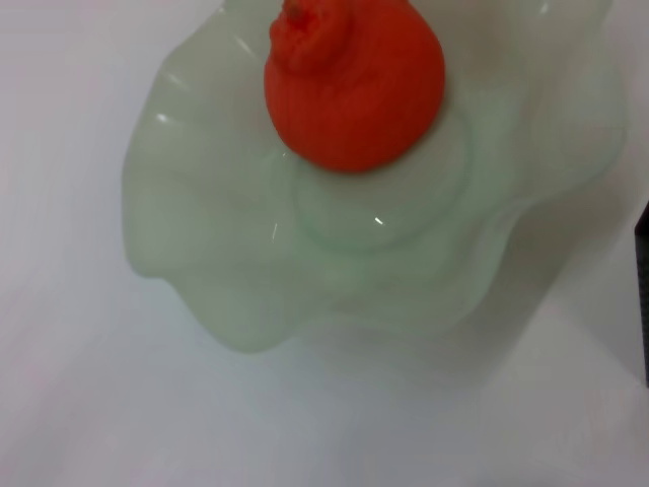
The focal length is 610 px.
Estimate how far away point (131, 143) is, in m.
0.30
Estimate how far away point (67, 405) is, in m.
0.32
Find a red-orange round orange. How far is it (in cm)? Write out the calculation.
Position in the image: (355, 75)
Edges: (265, 86), (444, 86)
Size in pixels = 444 − 265 = 179 px
Physical size ≈ 8.1 cm
Distance = focal length × physical size / size in pixels = 610 × 8.1 / 179 = 27.6 cm
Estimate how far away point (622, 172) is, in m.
0.24
